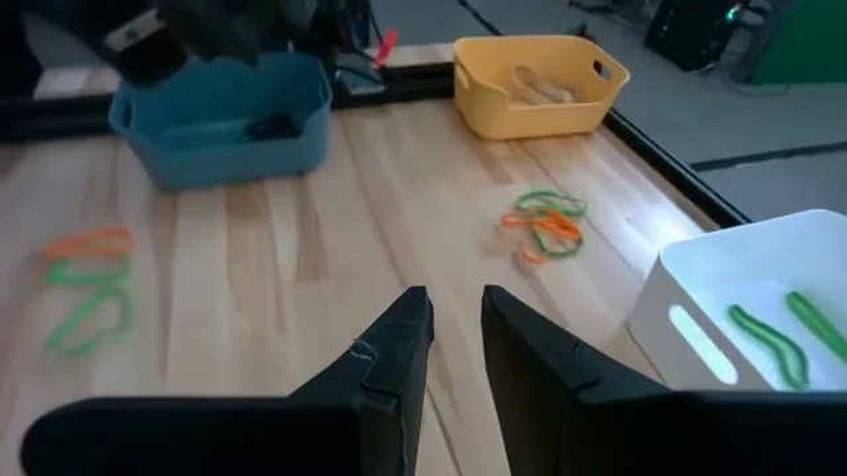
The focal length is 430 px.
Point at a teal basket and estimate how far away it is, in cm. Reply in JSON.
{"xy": [180, 119], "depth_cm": 50.0}
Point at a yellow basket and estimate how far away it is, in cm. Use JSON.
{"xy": [565, 58], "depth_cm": 60.7}
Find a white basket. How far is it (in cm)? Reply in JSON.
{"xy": [739, 265], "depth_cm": 36.5}
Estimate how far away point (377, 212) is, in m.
0.44
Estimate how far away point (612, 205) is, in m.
0.47
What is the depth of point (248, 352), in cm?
32.1
